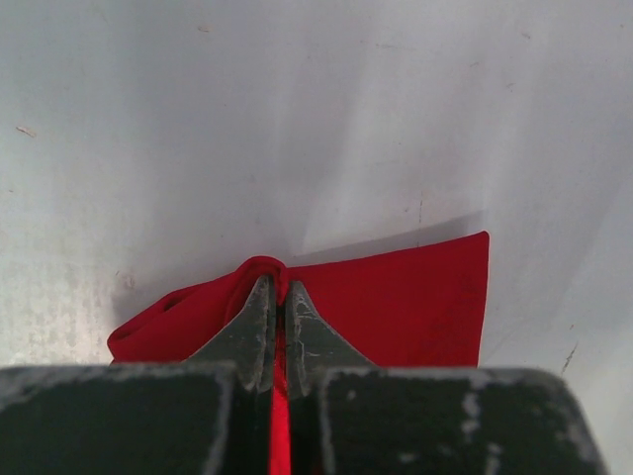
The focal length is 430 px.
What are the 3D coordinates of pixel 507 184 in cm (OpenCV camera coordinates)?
(7.8, -2.2, 17.9)

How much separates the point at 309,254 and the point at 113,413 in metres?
0.13

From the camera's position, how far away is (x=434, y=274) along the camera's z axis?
177 mm

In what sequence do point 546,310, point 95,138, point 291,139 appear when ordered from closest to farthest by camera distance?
point 95,138
point 291,139
point 546,310

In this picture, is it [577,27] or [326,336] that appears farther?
[577,27]

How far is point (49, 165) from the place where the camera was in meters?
0.11

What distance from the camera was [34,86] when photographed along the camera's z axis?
0.345 feet

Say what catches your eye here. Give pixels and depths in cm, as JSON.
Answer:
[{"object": "cloth", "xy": [263, 269], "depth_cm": 15.0}]

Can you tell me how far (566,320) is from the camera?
9.06 inches

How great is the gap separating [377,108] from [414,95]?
0.01 m

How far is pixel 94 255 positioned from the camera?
12.7 cm

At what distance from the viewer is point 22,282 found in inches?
4.79

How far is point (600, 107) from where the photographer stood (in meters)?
0.18

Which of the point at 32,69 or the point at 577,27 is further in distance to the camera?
the point at 577,27

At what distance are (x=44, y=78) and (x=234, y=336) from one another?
0.08 metres

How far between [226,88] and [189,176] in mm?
29

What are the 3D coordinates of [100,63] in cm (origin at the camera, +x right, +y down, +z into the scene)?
(-5.8, -4.6, 10.9)

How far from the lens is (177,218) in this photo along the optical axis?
0.434 ft
